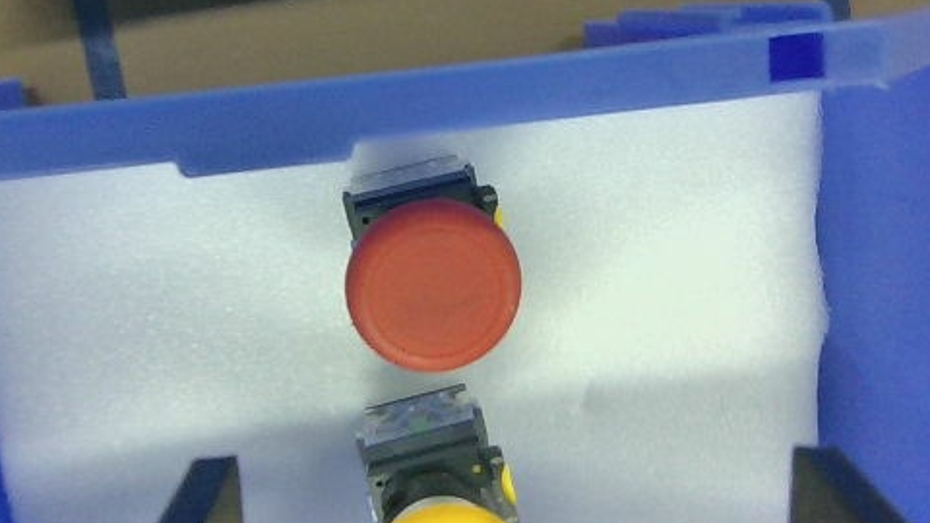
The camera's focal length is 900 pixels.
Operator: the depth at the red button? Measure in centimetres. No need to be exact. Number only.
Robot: 19
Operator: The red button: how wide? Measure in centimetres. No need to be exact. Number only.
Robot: 4
